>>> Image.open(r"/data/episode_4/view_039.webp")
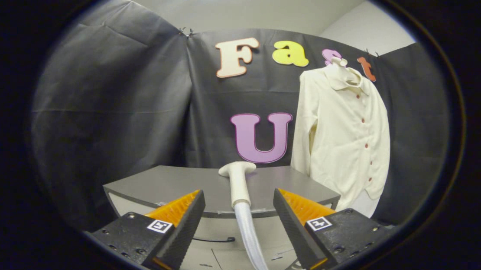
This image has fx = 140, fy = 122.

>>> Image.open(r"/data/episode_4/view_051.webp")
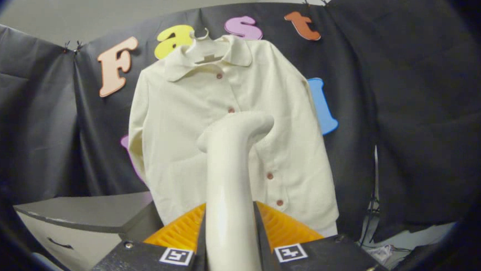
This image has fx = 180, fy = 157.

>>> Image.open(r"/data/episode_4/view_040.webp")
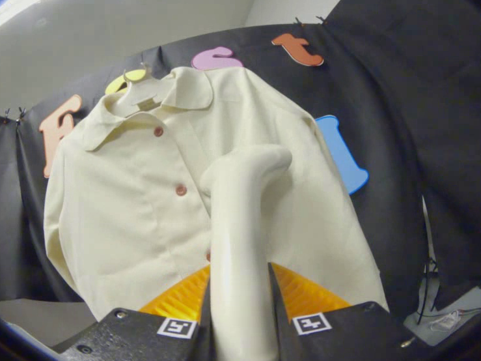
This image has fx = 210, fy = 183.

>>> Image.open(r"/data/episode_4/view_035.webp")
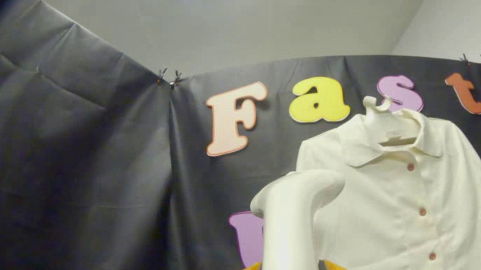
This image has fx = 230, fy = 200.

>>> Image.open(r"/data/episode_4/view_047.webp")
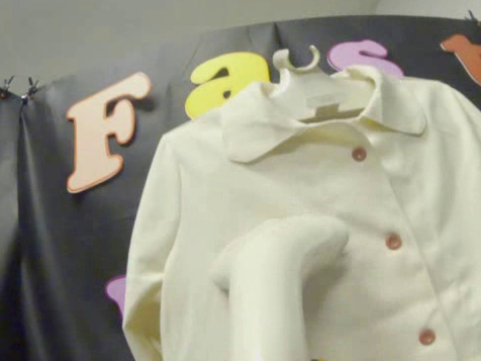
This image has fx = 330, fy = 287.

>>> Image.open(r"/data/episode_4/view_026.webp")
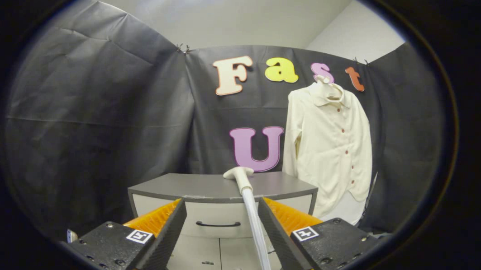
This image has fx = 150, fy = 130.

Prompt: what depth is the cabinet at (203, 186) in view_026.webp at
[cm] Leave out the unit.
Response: 41.0

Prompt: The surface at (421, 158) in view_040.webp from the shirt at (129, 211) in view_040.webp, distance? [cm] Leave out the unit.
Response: 89.8

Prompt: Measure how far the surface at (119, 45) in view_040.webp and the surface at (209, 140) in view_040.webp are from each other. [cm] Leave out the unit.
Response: 225.4

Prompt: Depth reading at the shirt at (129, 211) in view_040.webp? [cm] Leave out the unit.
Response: 24.2

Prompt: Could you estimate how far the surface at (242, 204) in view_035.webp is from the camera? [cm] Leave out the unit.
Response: 75.7

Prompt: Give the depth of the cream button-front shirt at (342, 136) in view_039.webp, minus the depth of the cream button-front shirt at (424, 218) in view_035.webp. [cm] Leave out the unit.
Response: 7.8

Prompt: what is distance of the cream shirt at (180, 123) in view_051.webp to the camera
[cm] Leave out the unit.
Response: 37.5

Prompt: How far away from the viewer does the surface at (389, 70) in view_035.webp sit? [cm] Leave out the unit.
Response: 87.5

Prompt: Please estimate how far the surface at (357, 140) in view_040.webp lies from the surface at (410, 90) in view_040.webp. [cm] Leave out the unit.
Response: 36.8

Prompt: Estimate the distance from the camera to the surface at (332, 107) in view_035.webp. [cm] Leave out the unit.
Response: 82.8

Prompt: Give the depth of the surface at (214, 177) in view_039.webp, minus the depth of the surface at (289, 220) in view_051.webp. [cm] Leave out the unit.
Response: 28.2

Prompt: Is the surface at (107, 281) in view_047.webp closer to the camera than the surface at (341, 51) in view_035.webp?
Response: yes

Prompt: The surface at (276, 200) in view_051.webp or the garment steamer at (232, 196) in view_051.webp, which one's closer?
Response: garment steamer at (232, 196) in view_051.webp

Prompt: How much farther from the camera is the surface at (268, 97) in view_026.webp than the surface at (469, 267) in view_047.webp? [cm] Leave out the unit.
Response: 65.2

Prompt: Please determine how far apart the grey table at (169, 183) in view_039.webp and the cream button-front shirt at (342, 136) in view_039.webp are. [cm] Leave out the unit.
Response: 51.4

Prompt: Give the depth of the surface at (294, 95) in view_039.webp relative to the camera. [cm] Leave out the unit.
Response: 69.9

